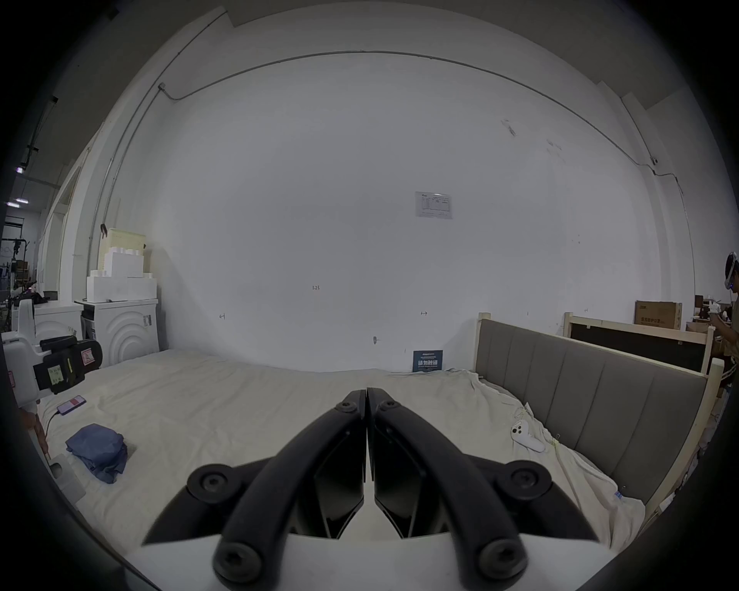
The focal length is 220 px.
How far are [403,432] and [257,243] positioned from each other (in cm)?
136.2

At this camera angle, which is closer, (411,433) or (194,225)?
(411,433)

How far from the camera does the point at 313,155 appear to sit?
3.834 ft

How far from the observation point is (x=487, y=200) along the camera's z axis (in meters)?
1.193

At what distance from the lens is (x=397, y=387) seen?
36.97 inches

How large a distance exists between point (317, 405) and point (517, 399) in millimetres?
775

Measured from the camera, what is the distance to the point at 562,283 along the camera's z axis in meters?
1.195

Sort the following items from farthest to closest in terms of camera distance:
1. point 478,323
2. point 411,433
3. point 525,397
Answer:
1. point 478,323
2. point 525,397
3. point 411,433

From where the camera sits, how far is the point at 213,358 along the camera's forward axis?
1.097 meters

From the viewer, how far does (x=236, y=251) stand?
1185 mm

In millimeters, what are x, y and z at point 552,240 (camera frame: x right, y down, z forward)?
(1325, -405, 1193)

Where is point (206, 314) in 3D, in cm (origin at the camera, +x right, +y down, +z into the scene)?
(-108.7, 12.1, 119.5)

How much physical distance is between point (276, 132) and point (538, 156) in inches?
79.41

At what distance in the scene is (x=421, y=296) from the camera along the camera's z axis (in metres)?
1.204

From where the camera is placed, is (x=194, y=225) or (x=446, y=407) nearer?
(x=446, y=407)

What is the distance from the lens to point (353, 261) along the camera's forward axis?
1195 millimetres

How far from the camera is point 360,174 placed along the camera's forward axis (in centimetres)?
118.0

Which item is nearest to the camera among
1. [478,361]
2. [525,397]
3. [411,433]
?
[411,433]

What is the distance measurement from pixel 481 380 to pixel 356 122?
67.40 inches

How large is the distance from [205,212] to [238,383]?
117.3cm

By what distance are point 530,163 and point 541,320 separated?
1194 mm

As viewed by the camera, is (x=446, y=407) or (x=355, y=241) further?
(x=355, y=241)

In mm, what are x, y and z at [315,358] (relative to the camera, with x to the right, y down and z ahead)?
(-311, 358, 1199)
